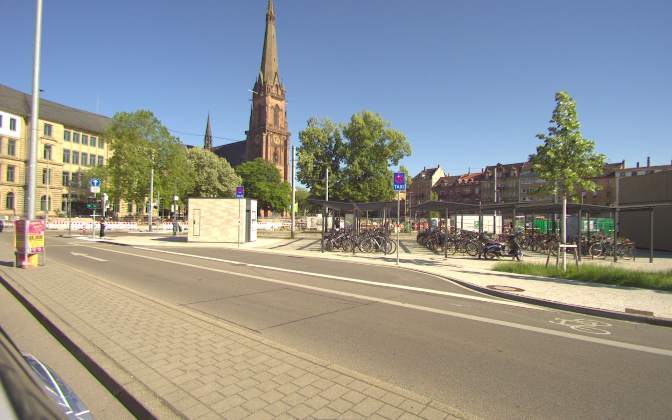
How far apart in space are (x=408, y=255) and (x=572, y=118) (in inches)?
336

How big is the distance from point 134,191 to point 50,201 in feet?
59.5

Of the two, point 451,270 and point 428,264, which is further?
point 428,264

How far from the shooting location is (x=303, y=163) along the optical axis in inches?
2344

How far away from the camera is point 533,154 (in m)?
12.0

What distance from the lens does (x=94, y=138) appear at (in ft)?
244

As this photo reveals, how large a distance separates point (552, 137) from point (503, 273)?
4.47 meters

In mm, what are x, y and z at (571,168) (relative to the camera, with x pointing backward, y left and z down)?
(-11001, -7568, -1224)

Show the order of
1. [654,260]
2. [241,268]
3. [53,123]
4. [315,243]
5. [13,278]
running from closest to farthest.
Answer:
[13,278] → [241,268] → [654,260] → [315,243] → [53,123]

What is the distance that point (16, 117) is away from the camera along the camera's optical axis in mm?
61739

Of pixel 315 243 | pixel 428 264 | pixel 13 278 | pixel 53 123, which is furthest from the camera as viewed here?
pixel 53 123

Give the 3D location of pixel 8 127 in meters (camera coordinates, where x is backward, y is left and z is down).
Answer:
(-60.41, 55.75, -13.66)

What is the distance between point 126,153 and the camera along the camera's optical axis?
62.2 m

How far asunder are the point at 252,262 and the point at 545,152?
11.0 meters

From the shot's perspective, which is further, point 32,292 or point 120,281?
point 120,281

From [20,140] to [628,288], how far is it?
3302 inches

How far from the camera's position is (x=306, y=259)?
14.1 meters

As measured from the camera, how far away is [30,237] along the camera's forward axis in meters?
9.37

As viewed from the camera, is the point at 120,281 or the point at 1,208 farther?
the point at 1,208

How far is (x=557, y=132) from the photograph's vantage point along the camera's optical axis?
1168 cm

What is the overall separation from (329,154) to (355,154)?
10.8 m

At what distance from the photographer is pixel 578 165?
1109 cm

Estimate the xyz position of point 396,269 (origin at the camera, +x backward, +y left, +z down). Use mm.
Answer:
(-11263, -2105, 1898)
